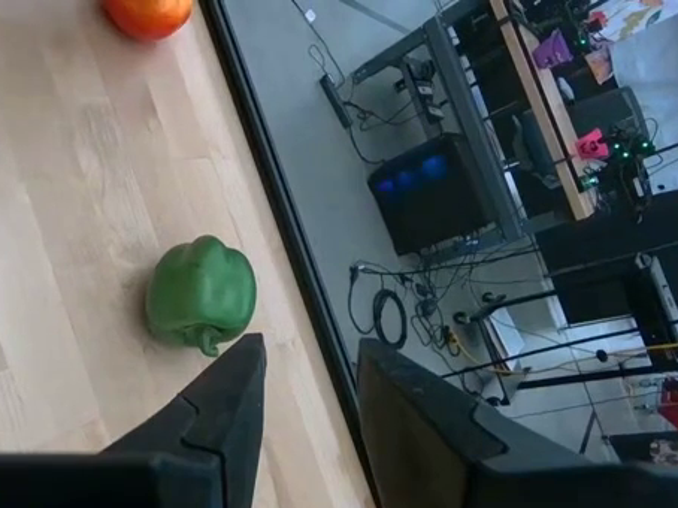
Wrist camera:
Operator: How far do I need to slide sideways to line up with the orange tomato-like fruit @ (156, 24) in cm? Round it.
Robot: 11 centimetres left
Operator: How far do I need to slide sideways to line up with the green pepper @ (202, 289) in cm? Round it.
Robot: 6 centimetres left
Operator: In image space from the wrist cam, does the gripper go up or down toward the orange tomato-like fruit @ (156, 24)?
Robot: up
Operator: Tell me the along-axis distance from the gripper's tips to the orange tomato-like fruit @ (156, 24). (in cm) Round it.
Robot: around 37 centimetres
Operator: Along the approach direction, how far is the green pepper @ (202, 289) past the fingertips in cm? Round it.
Robot: around 22 centimetres
